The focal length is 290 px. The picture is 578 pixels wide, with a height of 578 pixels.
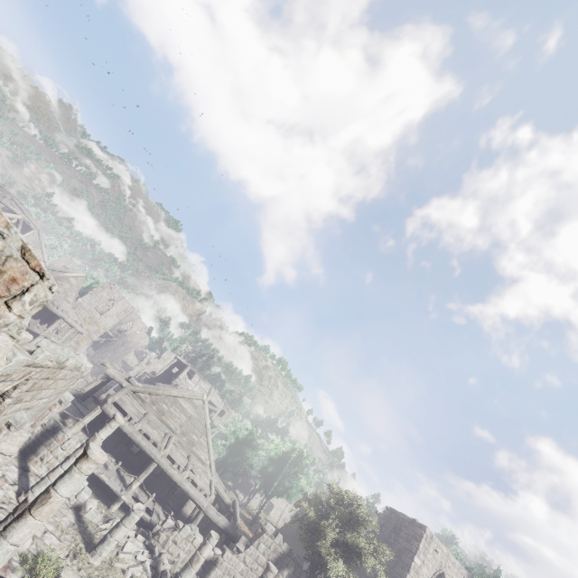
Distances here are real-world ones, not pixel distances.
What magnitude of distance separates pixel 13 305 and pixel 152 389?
64.0 ft

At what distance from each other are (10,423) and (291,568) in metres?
16.6

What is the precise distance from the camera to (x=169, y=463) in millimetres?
17375

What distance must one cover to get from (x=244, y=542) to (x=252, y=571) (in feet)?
4.40

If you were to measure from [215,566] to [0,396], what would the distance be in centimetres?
1480

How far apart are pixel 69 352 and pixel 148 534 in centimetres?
1094

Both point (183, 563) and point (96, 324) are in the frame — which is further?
point (96, 324)

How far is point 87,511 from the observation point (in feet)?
44.5

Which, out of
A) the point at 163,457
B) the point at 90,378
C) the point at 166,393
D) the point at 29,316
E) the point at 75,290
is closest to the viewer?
the point at 29,316

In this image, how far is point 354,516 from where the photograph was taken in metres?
18.3

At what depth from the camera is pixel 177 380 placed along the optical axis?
117ft

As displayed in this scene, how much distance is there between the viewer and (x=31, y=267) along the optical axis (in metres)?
3.11

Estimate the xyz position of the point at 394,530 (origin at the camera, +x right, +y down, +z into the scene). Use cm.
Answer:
(862, 1980, 2369)

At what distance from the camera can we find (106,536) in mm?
11750

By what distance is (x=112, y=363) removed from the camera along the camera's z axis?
2517 inches

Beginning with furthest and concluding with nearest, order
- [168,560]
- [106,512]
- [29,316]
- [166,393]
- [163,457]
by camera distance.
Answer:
[166,393]
[163,457]
[106,512]
[168,560]
[29,316]

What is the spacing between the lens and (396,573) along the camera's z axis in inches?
832

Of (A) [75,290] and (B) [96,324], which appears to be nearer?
(A) [75,290]

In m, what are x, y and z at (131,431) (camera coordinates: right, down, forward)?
(-9.24, 8.34, 16.95)

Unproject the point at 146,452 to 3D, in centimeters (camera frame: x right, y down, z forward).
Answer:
(-831, 952, 1688)

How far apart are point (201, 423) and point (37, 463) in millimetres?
9222

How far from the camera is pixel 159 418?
19812 millimetres

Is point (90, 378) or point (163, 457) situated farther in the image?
point (90, 378)
